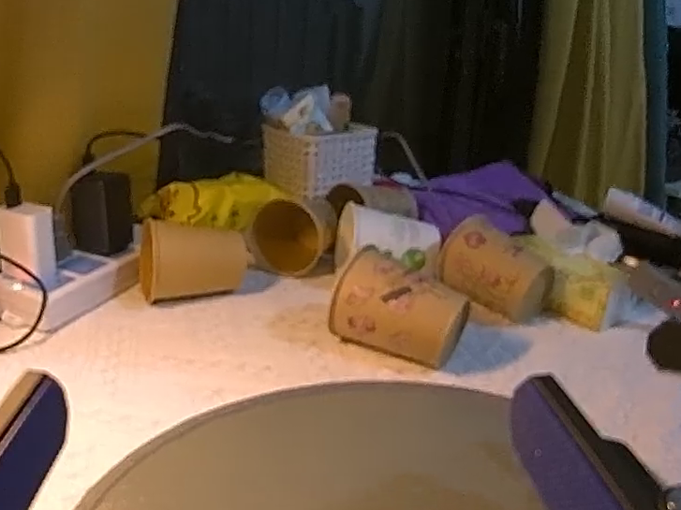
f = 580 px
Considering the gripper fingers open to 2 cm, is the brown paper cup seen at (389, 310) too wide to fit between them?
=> yes
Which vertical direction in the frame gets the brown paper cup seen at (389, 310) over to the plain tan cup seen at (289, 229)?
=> up
